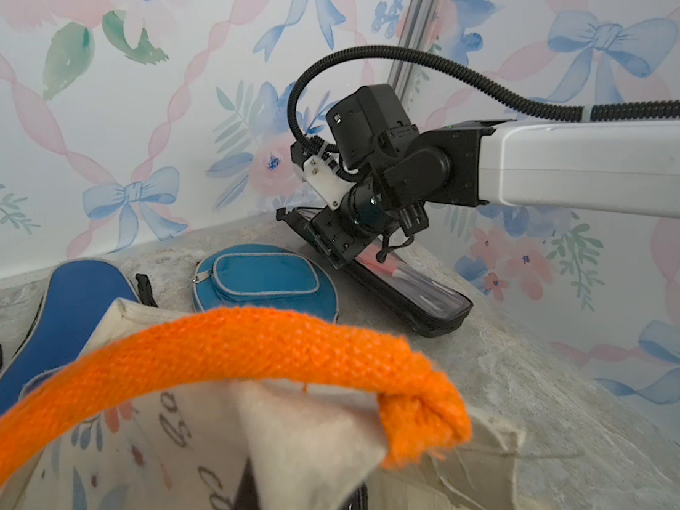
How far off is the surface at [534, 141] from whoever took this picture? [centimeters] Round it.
33 cm
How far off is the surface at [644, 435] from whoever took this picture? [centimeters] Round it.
59 cm
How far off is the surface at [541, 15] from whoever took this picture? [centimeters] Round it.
63 cm
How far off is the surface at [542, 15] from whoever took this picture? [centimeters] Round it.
63 cm
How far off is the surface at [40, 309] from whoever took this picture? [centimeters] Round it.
42 cm
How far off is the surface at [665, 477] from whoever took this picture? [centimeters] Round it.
54 cm
